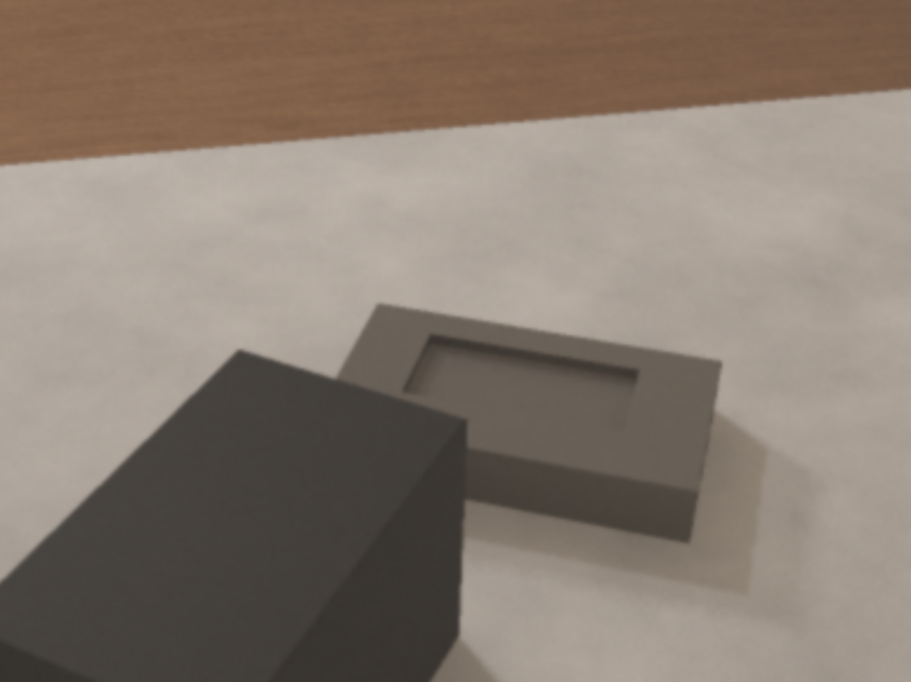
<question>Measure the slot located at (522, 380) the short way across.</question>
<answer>0.032 m</answer>
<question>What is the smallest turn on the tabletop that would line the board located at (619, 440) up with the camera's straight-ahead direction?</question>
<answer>76 degrees</answer>
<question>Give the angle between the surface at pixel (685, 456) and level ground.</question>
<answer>0 degrees</answer>
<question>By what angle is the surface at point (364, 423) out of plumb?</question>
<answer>90 degrees</answer>
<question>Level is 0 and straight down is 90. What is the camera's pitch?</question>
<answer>35 degrees</answer>
